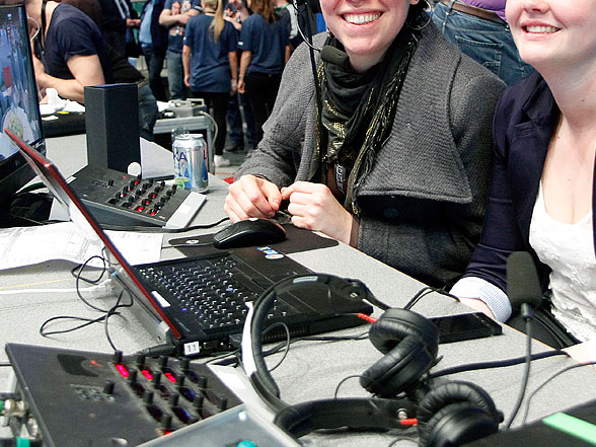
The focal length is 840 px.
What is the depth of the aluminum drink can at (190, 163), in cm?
209.0
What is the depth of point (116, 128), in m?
2.074
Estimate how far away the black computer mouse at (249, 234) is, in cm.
156.5
